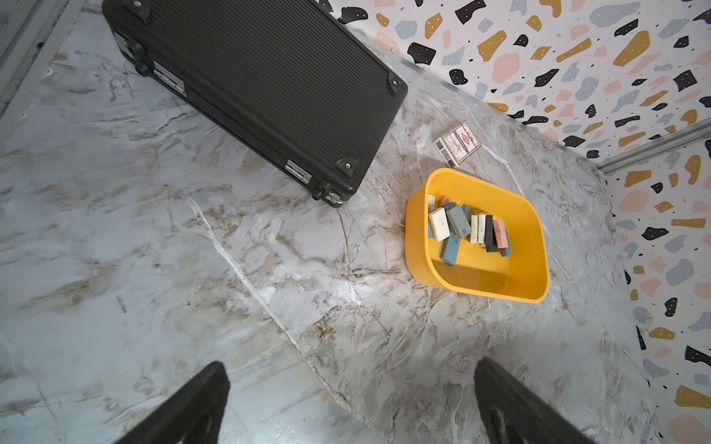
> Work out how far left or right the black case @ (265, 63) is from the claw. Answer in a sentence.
Laterally, the black case @ (265, 63) lies away from the gripper tips by 0.10 m left.
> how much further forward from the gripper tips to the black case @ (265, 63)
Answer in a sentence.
Looking down the gripper's axis, the fingertips are behind the black case @ (265, 63) by 0.27 m.
